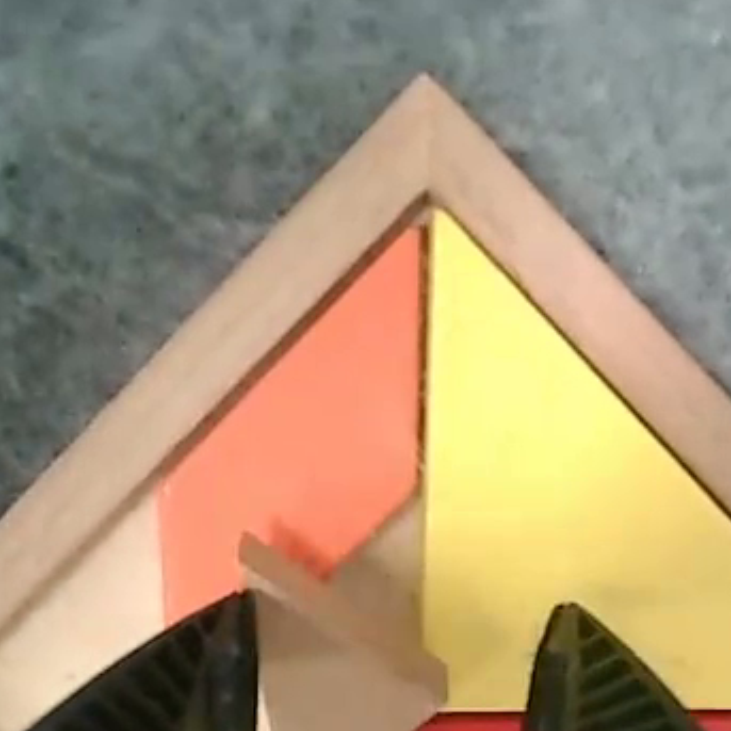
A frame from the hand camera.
Q: How wide is the orange parallelogram where the fingers would close on it? Reply in plain English.
A: It measures about 2.6 cm.
Q: length the orange parallelogram please
Reply in plain English.
A: It comes to about 5.2 cm.
Q: What's the range from the camera to the orange parallelogram? Reply in plain English.
A: That's 13.3 cm.
Q: distance between the square wooden tray at [39, 553] and the orange parallelogram at [295, 446]? Reply in plain English.
A: That's roughly 3.9 cm.
Q: From where this photo was taken, how far away is the square wooden tray? Reply in plain English.
A: I'd estimate 13.6 cm.
